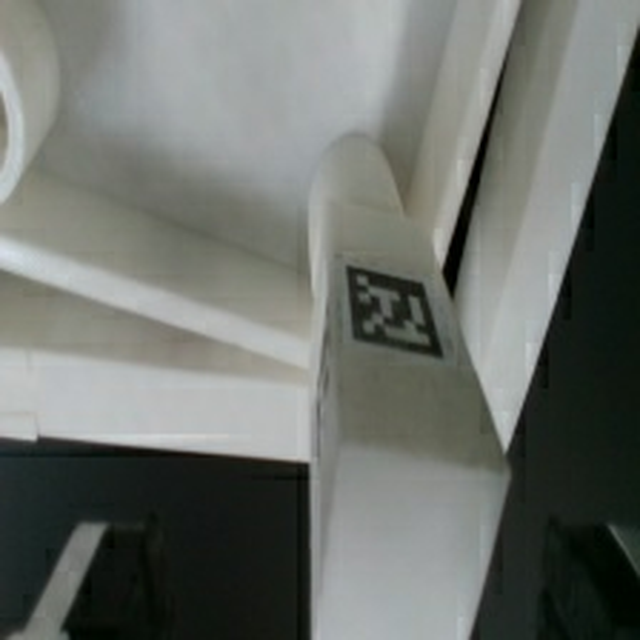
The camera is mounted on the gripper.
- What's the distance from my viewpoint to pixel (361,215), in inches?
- ~5.0 inches.
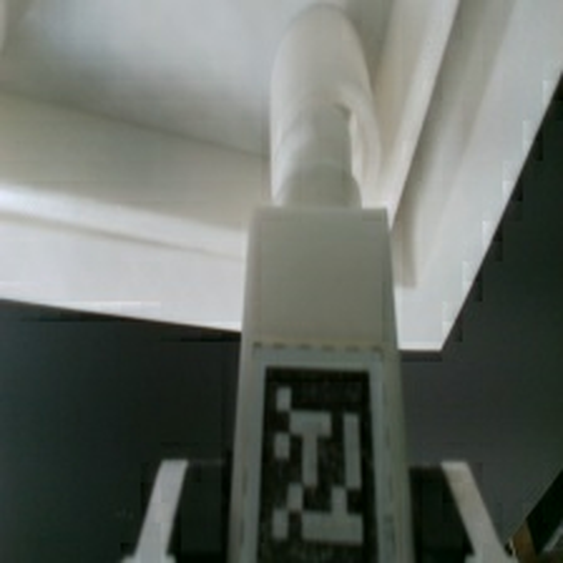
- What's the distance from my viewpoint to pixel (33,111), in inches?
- ~5.1 inches.
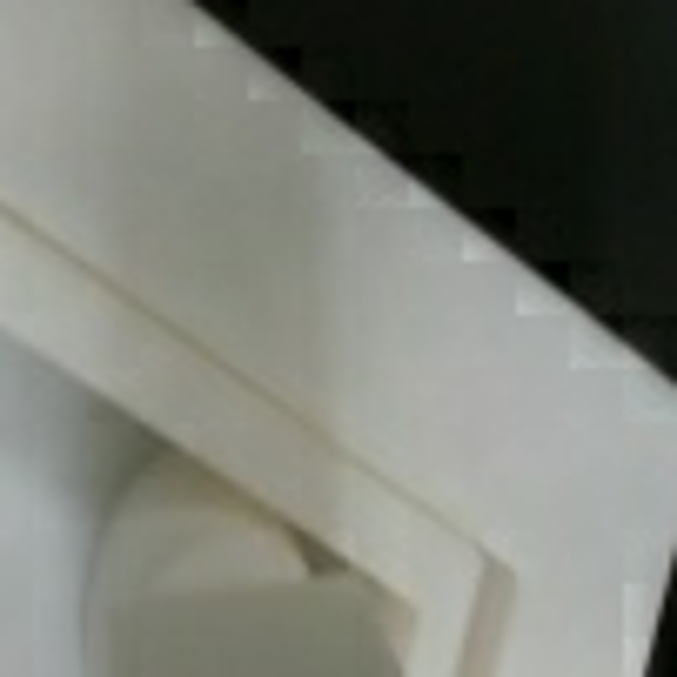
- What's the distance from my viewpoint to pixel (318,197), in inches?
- ~4.9 inches.
